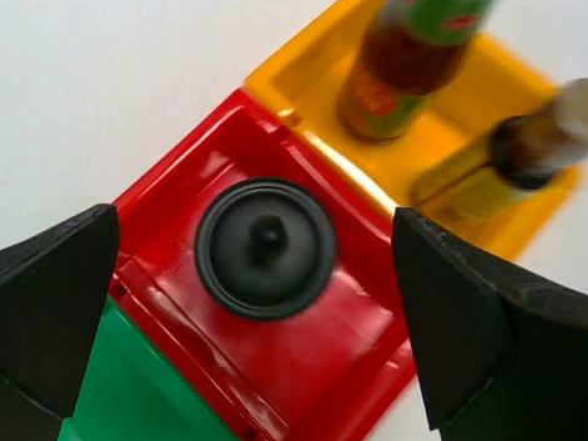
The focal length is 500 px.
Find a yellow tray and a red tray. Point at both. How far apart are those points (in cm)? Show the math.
Yellow tray: at (298, 83), depth ≈ 30.9 cm
Red tray: at (300, 385), depth ≈ 29.3 cm
Difference across the image ≈ 18.2 cm
Depth difference = 30.9 - 29.3 = 1.6 cm
Total distance = √(difference across the image² + depth difference²) = √(18.2² + 1.6²) = 18.3 cm
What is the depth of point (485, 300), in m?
0.083
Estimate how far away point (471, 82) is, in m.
0.298
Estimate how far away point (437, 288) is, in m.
0.106
